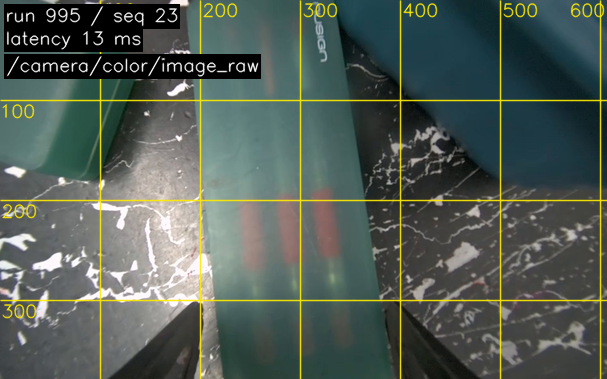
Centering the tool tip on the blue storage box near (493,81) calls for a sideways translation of 7.0 centimetres to the right.
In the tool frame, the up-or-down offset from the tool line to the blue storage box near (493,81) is 8.7 centimetres up.
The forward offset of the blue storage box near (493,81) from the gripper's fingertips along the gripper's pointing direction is 2.2 centimetres.
